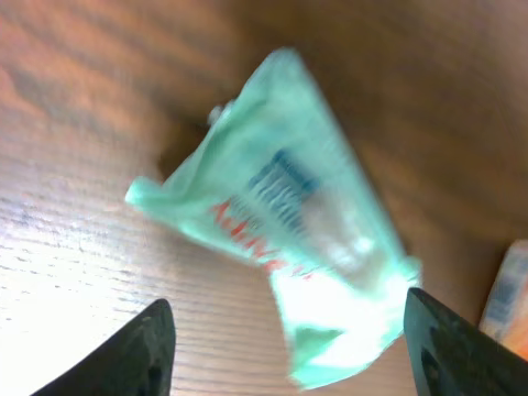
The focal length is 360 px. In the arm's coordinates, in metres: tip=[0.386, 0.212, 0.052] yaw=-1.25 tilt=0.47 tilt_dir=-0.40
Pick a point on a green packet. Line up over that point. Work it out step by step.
Green packet: pixel (265, 197)
Going straight down, the gripper lands at: (235, 267)
Offset right in the picture ~ 0.004 m
Offset up in the picture ~ 0.032 m
Picture right, in the arm's axes = (cos(yaw), sin(yaw)) = (cos(-1.25), sin(-1.25)) = (0.315, -0.949)
Picture up, in the arm's axes = (-sin(yaw), cos(yaw)) = (0.949, 0.315)
Move = offset right * picture right + offset up * picture up = 0.004 * (0.315, -0.949) + 0.032 * (0.949, 0.315) = (0.032, 0.006) m
New position = tip + move = (0.386, 0.212) + (0.032, 0.006) = (0.418, 0.218) m
Distance to move = sqrt(0.032**2 + 0.006**2) = 0.033 m
Lined up to begin with (within 0.02 m)? 0.033 >= 0.02, so no
